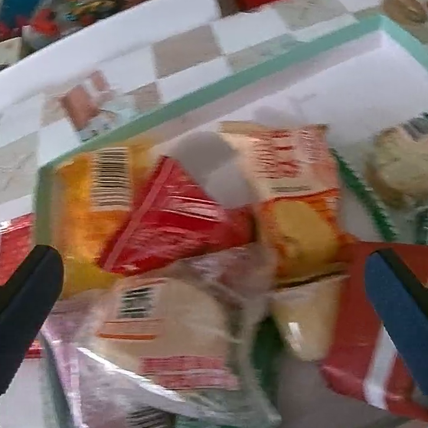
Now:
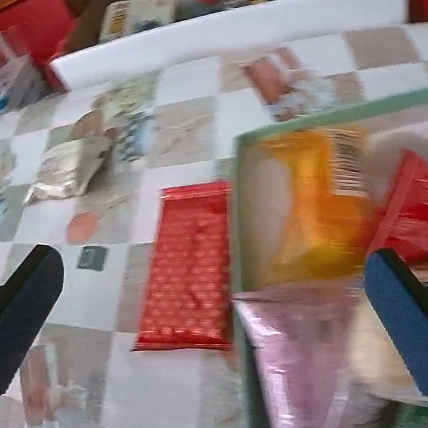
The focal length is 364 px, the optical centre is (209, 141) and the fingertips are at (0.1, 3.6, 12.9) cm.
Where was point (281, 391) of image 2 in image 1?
[69, 391]
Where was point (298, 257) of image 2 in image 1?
[72, 272]
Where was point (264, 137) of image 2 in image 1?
[59, 165]
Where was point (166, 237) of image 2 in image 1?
[3, 266]
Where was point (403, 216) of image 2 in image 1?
[142, 226]
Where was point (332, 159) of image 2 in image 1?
[93, 179]
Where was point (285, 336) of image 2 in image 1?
[64, 342]
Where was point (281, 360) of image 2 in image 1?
[64, 364]
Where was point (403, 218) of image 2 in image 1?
[142, 228]
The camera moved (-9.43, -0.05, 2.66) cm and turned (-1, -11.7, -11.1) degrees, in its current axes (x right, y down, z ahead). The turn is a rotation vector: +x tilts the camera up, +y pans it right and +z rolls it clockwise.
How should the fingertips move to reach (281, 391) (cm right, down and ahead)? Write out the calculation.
In image 1: (69, 391)
Lens distortion: too large to triangulate
Estimated depth ≈ 12.9 cm
Right of the camera ≈ 3.1 cm
Down from the camera ≈ 10.9 cm
From the fingertips = (right, down, depth) - fingertips = (3.1, 10.9, 12.9) - (0.1, 3.6, 12.9) = (3.0, 7.3, 0.0) cm
Between the fingers? no
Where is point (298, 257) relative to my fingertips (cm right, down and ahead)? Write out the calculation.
In image 1: (72, 272)
Lens distortion: too large to triangulate
Estimated depth ≈ 17.5 cm
Right of the camera ≈ 4.5 cm
Down from the camera ≈ 5.9 cm
From the fingertips = (right, down, depth) - fingertips = (4.5, 5.9, 17.5) - (0.1, 3.6, 12.9) = (4.4, 2.3, 4.6) cm
Between the fingers? no
